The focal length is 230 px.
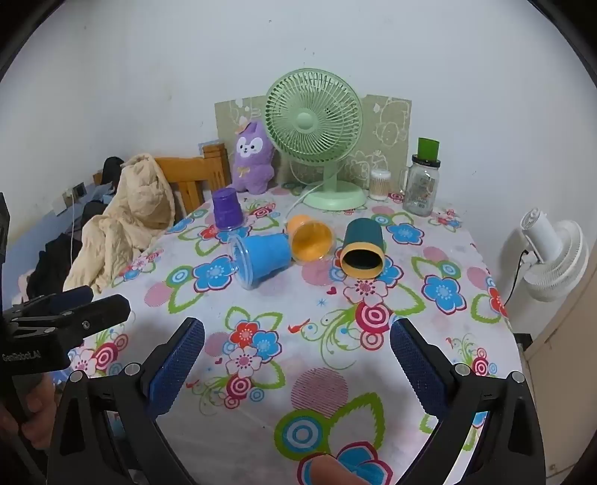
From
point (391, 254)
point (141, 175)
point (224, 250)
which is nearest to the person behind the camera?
point (391, 254)

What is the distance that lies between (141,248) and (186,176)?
0.311 meters

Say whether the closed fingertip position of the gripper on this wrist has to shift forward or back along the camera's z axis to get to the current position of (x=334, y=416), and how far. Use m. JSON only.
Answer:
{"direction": "forward", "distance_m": 0.053}

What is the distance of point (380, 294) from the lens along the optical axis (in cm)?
31.1

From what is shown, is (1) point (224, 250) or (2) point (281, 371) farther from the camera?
(1) point (224, 250)

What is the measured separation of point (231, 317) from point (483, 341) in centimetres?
35.1

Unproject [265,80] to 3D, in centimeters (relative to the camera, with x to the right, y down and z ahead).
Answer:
(-9.0, -51.0, 52.5)

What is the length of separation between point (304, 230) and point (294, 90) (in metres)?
0.287

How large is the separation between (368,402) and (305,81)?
51.7cm

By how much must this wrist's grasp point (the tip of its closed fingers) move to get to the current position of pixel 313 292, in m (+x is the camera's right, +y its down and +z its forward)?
(0.023, 0.016, 0.194)

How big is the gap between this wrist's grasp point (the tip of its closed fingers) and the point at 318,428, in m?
0.137

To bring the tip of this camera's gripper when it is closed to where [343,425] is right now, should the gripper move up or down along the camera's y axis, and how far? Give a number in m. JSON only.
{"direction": "down", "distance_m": 0.127}

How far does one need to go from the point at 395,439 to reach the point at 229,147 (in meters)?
0.816

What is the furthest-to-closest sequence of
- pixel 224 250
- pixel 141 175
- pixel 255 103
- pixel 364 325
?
pixel 141 175 → pixel 255 103 → pixel 224 250 → pixel 364 325

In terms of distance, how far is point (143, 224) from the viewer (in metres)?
0.717

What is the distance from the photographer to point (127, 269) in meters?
0.384

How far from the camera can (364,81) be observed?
461 mm

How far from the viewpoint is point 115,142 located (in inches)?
29.99

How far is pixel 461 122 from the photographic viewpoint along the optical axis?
433 millimetres

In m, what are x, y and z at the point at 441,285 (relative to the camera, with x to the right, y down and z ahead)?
(0.230, 0.049, 0.312)

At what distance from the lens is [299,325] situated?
0.279 m

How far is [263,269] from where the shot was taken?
32.1cm

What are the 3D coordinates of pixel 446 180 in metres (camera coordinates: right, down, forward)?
(0.441, -0.221, 0.545)

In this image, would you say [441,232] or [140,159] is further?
[140,159]

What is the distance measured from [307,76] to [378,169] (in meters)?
0.343

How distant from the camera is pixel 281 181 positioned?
0.708 m
